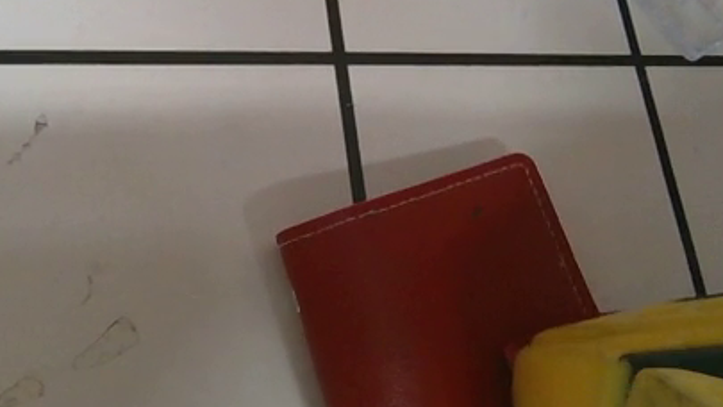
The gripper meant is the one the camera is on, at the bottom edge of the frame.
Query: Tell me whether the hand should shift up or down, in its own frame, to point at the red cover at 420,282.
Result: Down
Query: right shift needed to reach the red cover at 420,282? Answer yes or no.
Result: Yes
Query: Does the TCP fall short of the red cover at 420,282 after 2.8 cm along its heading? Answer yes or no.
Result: Yes
